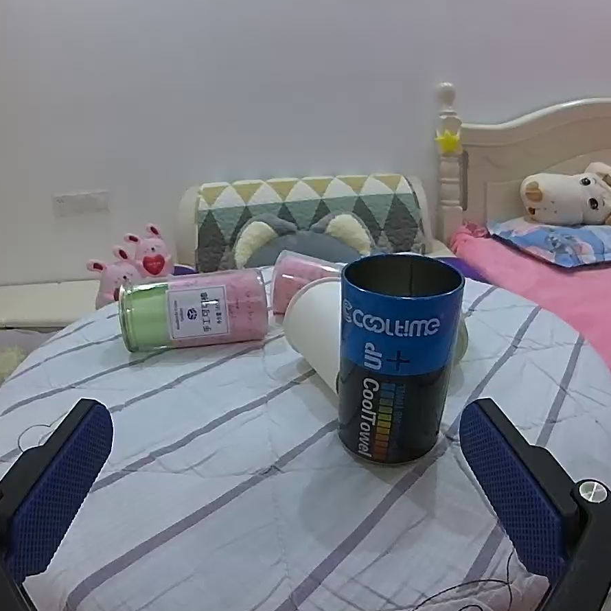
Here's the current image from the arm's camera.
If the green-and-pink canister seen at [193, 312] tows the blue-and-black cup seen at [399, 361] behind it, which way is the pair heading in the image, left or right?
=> Left.
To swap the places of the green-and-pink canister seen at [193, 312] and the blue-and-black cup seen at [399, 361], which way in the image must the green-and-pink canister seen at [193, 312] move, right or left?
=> Right.
